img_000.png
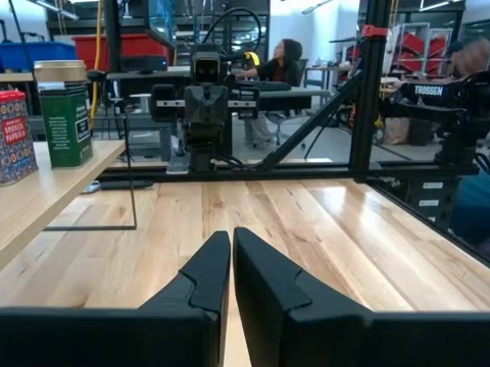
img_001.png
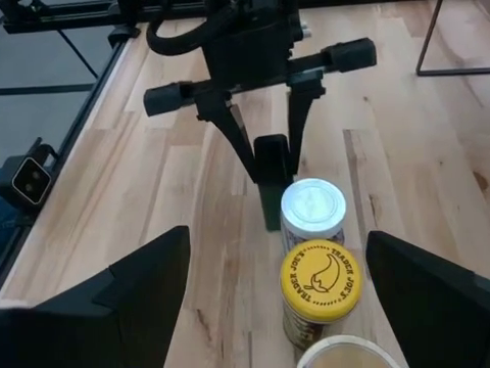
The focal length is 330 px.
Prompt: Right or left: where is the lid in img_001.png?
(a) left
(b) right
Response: (b)

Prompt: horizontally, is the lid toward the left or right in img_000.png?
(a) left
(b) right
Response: (a)

